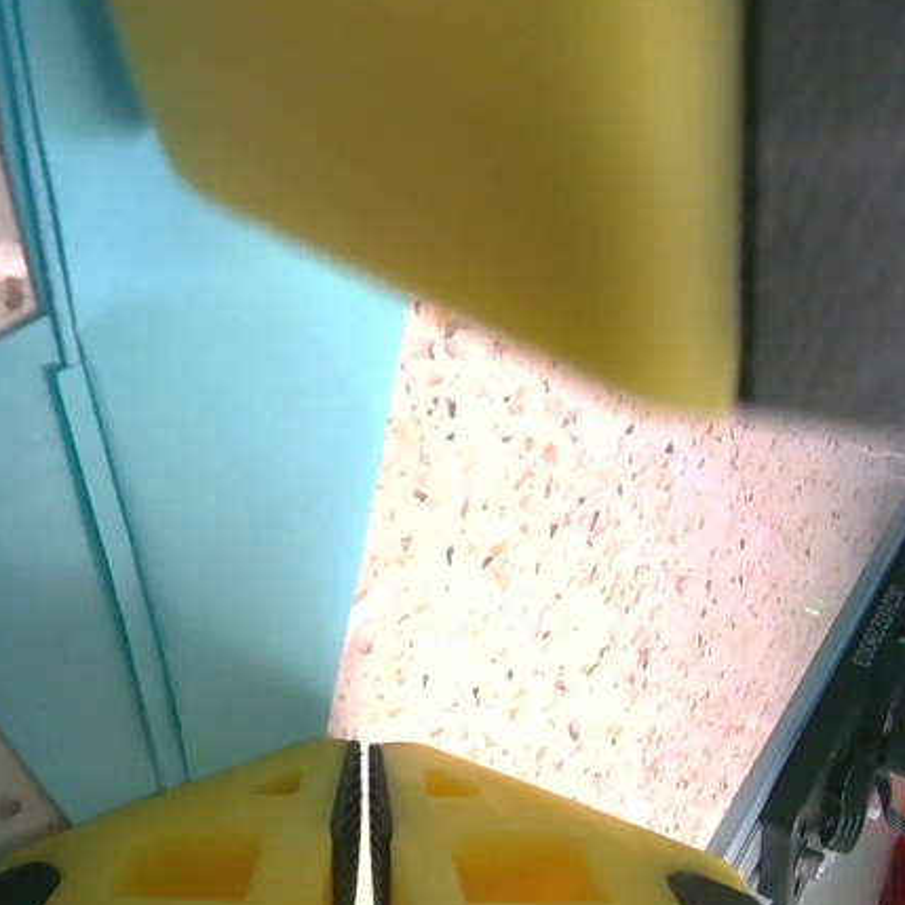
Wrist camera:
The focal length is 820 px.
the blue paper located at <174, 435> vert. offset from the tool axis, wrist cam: 4.5 cm up
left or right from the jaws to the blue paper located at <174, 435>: left
